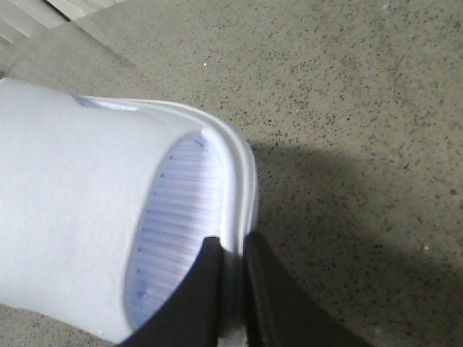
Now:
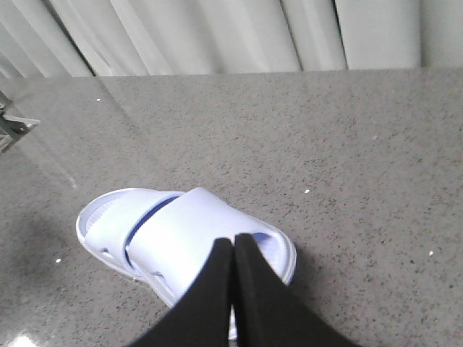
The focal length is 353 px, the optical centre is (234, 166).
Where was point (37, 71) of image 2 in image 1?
[20, 32]
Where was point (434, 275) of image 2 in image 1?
out of view
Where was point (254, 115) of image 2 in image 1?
[228, 20]
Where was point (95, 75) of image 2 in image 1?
[69, 20]
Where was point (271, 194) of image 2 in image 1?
[254, 123]
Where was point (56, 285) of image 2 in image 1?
hidden
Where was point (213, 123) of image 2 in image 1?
[183, 44]
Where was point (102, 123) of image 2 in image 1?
[77, 74]
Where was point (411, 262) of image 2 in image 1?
[454, 193]
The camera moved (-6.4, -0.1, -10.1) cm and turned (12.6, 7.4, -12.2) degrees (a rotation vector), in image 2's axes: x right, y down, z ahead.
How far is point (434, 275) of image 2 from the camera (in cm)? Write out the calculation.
Match in image 1: out of view, so can't triangulate
Estimated depth ≈ 27.3 cm
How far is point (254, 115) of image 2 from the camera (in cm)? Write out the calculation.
Match in image 1: (228, 20)
Lens distortion: small
Corrected for the turn = (228, 20) rotated by (-12.6, -7.4, 12.2) degrees = (205, 101)
Shift in x = 205 − 254 = -49 px
Pixels from centre = 205 − 234 = -29 px
Depth = (focal length × move right − pixels from centre × move ahead) ÷ shift = (353 × (-6.4) − (-29) × (-10.1)) ÷ (-49) = (-2259.2 − 292.9) ÷ (-49) = -2552.1 ÷ (-49) = 52.1 cm
